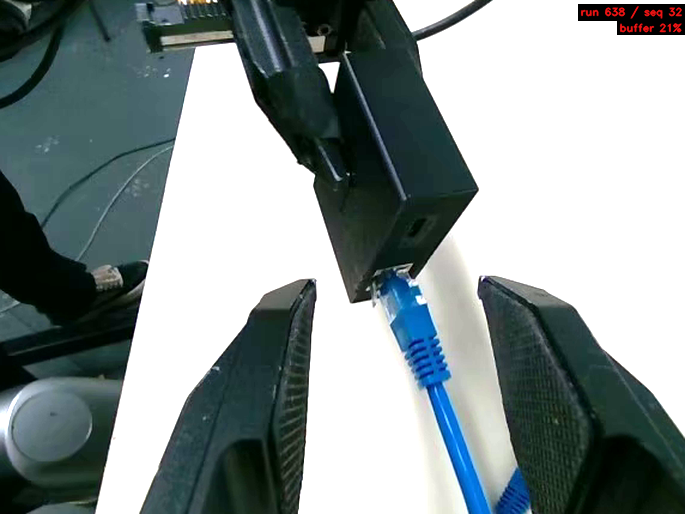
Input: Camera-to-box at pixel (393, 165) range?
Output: 10.0 cm
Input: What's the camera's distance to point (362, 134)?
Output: 10.8 cm
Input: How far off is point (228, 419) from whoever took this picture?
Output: 6.2 cm
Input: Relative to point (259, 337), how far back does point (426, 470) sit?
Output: 13.2 cm
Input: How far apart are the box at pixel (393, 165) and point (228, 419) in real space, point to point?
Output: 6.1 cm
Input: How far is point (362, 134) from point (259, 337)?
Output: 5.6 cm
